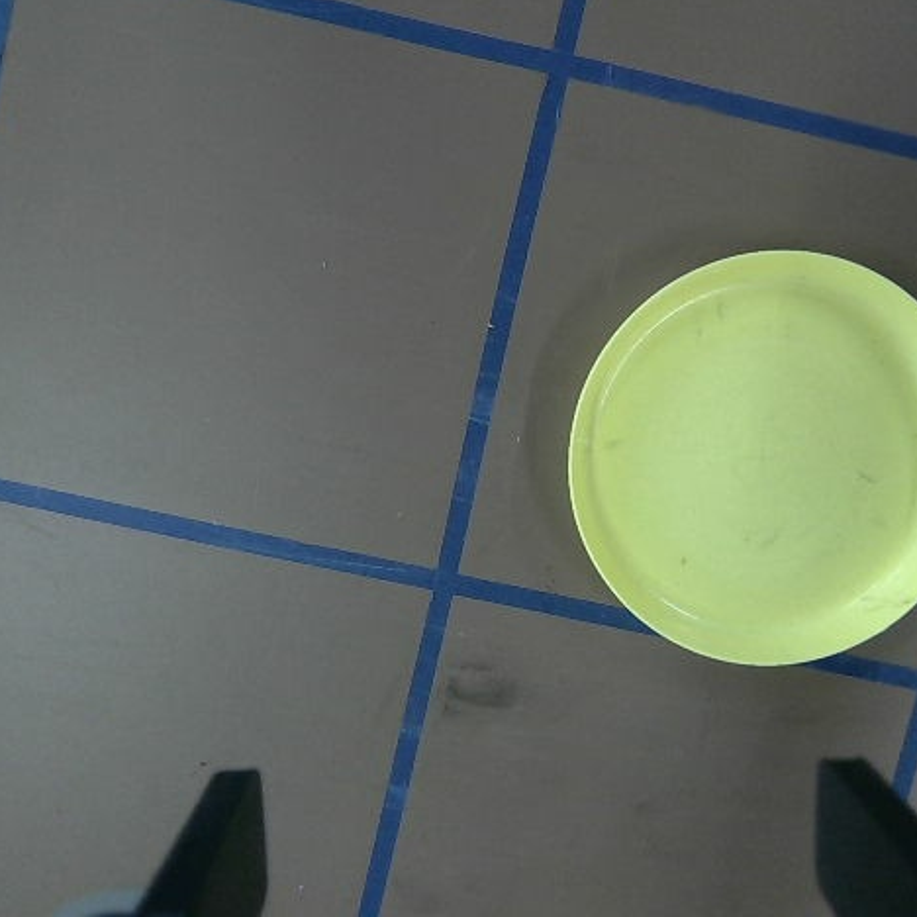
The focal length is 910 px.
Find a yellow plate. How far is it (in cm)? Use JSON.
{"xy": [776, 435], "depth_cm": 41.3}
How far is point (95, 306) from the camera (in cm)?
40.2
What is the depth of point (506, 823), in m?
0.43
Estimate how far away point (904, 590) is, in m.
0.41
